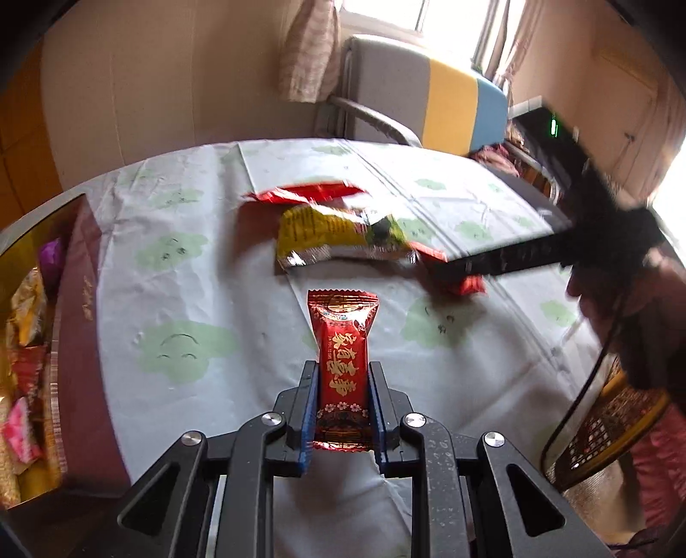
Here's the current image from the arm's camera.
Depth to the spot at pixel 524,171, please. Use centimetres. 131.9 centimetres
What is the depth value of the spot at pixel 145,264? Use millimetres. 177 millimetres
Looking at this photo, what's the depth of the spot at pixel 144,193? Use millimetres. 241 millimetres
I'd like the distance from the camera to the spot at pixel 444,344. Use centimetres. 17.7 centimetres
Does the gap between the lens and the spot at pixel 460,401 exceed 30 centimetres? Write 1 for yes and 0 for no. 0
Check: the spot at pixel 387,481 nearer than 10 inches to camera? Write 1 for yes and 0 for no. 1
